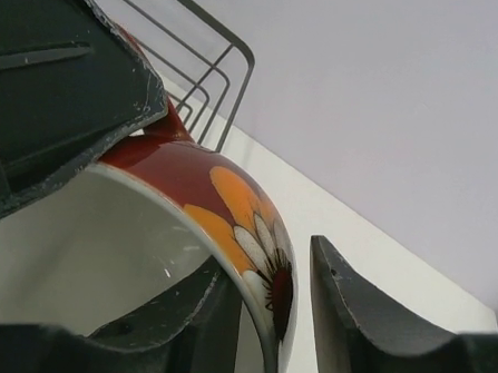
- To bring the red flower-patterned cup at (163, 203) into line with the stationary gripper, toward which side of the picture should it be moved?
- Right.
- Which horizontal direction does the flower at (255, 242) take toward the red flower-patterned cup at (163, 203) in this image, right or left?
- Left.
